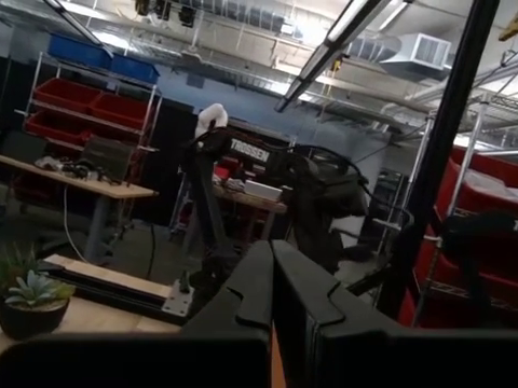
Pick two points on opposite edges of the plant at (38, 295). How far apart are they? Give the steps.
True size ≈ 4.6 cm
Edges: (34, 308), (46, 277)
Size in the image = √((46 - 34)² + (308 - 277)²) = 33 px
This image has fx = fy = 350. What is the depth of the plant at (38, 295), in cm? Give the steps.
Distance from the camera = focal length × true size / size in the image = 350 × 4.6 / 33 = 48.8 cm
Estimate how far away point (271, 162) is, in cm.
66.2
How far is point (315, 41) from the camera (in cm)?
349.3
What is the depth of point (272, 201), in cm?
258.8
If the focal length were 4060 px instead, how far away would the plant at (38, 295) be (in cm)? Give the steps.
Distance from the camera = focal length × true size / size in the image = 4060 × 4.6 / 33 = 565.9 cm
